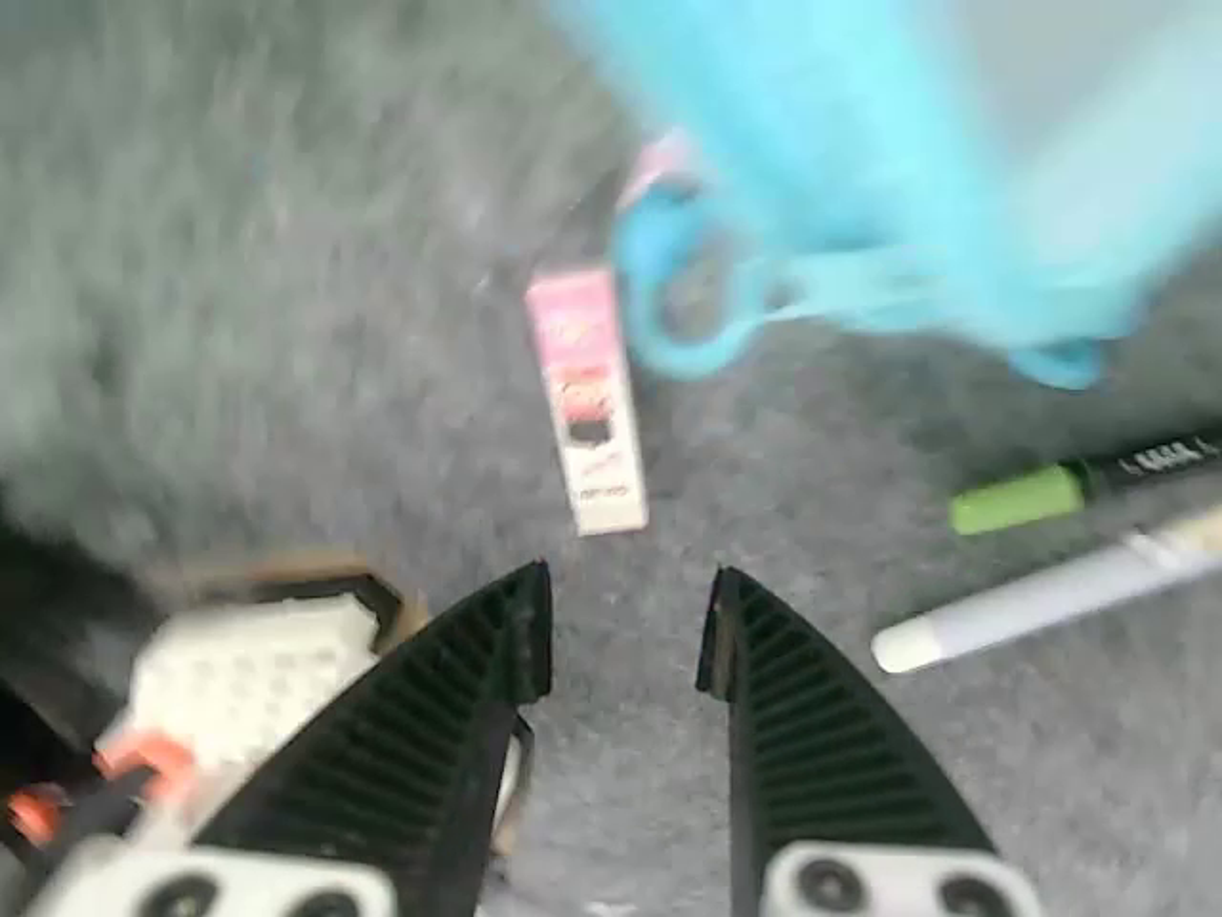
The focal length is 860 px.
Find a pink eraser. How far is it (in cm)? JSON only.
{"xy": [587, 402], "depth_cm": 18.0}
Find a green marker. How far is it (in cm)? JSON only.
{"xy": [1089, 478], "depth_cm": 18.8}
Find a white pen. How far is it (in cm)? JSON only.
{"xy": [1041, 608], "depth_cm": 20.1}
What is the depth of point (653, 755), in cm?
24.2
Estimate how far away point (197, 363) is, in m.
0.193
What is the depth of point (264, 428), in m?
0.200
